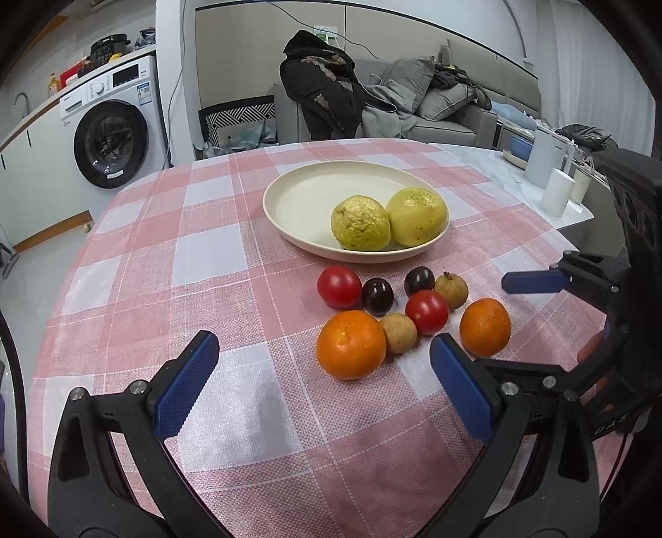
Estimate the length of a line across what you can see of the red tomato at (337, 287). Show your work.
Physical size: about 3.0 cm
Edges: (317, 287), (361, 287)
Size in pixels = 361 - 317 = 44 px
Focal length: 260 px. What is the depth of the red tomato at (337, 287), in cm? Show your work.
Depth = focal length * physical size / size in pixels = 260 * 3.0 / 44 = 17.7 cm
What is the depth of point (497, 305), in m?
0.137
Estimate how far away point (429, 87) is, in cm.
135.8
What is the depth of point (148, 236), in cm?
24.0
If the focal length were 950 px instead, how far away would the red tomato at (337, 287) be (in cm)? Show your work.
Depth = focal length * physical size / size in pixels = 950 * 3.0 / 44 = 64.8 cm
